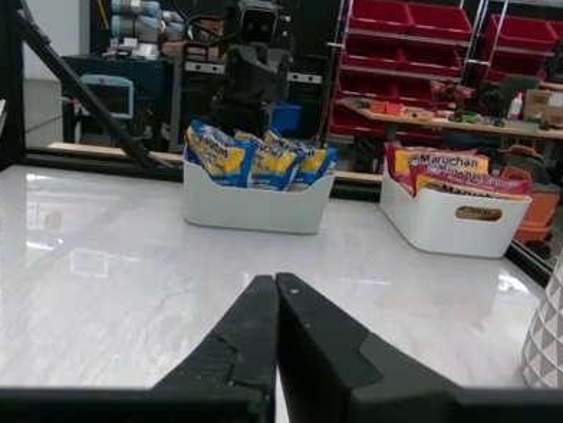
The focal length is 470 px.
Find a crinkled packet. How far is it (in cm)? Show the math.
Location: (221, 153)
Opposite edges: (187, 144), (251, 169)
Span in the image = sqrt((251 - 187)^2 + (169 - 144)^2) = 69 px
Physical span: about 8.4 cm
Depth = focal length * physical span / span in the image = 470 * 8.4 / 69 = 57.2 cm
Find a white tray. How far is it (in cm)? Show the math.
Location: (226, 207)
Opposite edges: (182, 192), (325, 206)
Span in the image = sqrt((325 - 182)^2 + (206 - 192)^2) = 144 px
Physical span: about 18.1 cm
Depth = focal length * physical span / span in the image = 470 * 18.1 / 144 = 59.1 cm
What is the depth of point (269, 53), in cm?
54.9
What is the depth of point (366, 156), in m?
3.158
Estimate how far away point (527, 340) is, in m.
0.364
